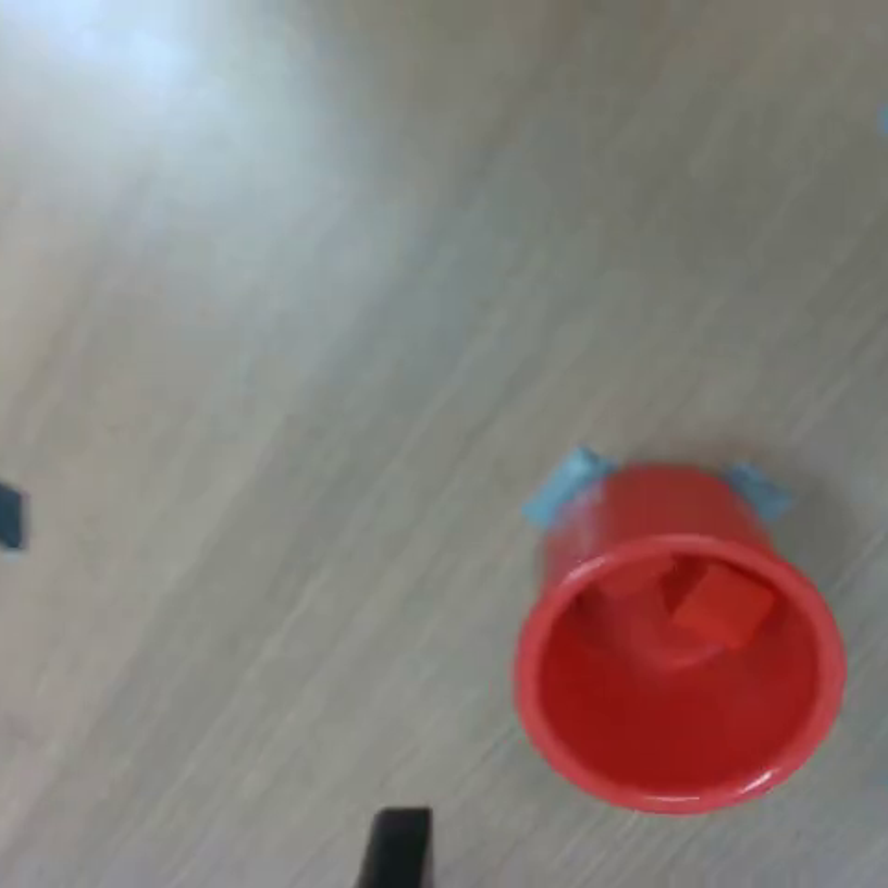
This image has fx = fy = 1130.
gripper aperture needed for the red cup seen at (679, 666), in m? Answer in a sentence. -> Edge to edge, the red cup seen at (679, 666) spans 0.092 meters.
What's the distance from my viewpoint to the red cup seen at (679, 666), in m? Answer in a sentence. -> Seen from the camera, the red cup seen at (679, 666) lies at a depth of 0.405 meters.
